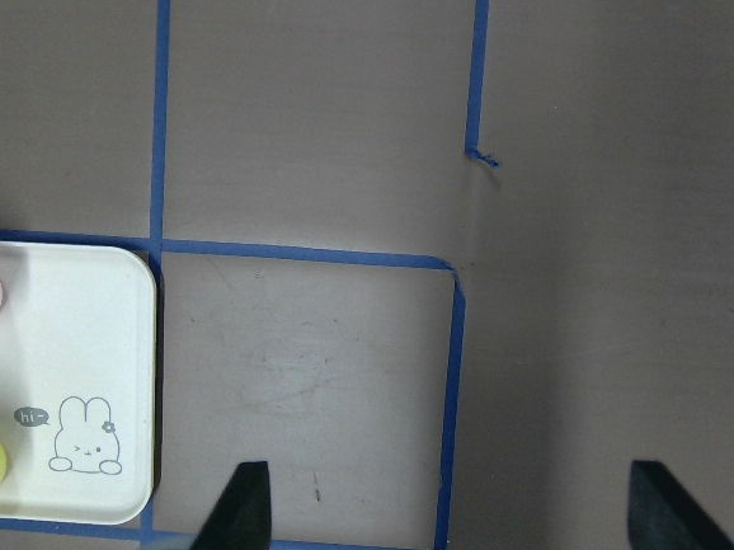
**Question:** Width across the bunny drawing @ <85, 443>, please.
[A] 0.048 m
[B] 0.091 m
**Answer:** [A]

